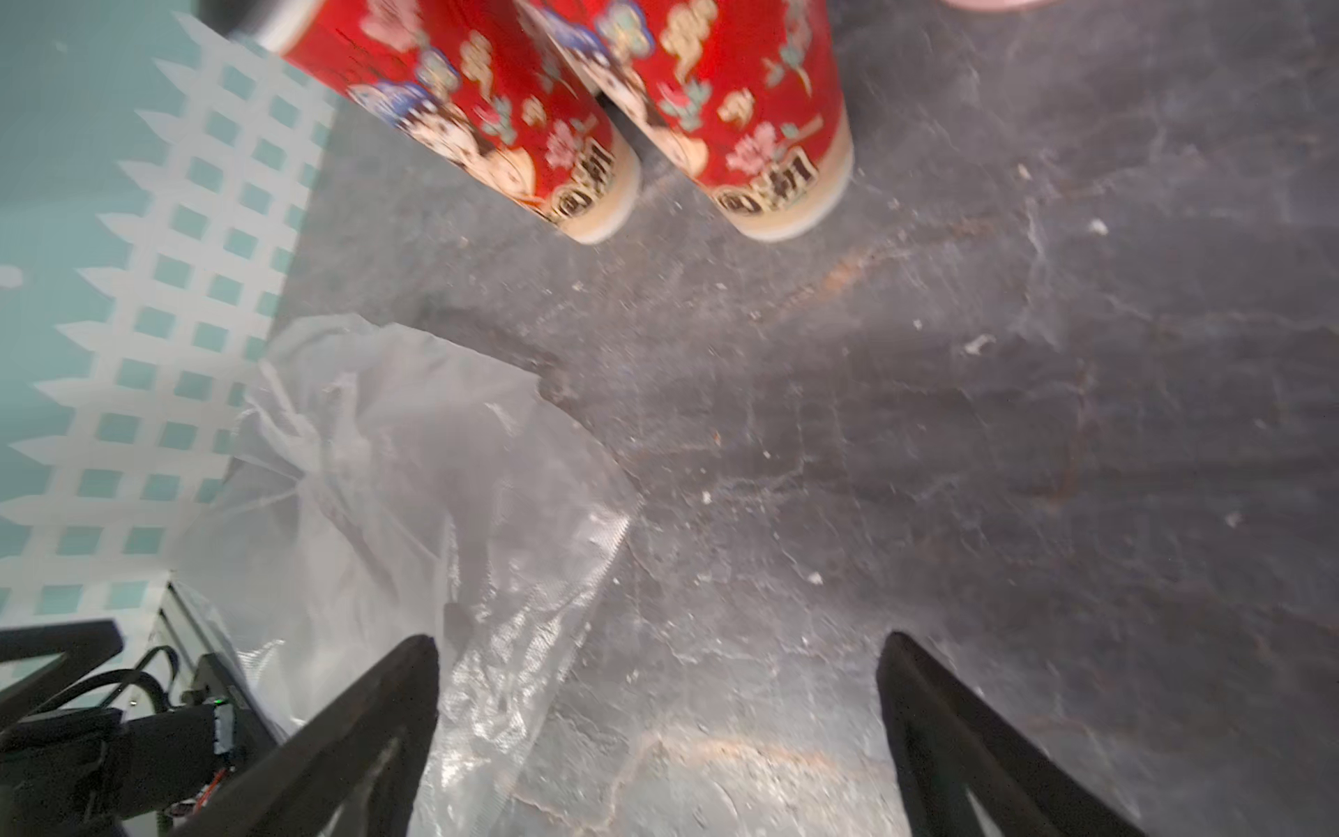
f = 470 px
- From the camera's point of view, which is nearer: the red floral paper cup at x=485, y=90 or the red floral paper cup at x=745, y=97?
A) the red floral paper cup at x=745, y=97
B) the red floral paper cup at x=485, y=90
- A) the red floral paper cup at x=745, y=97
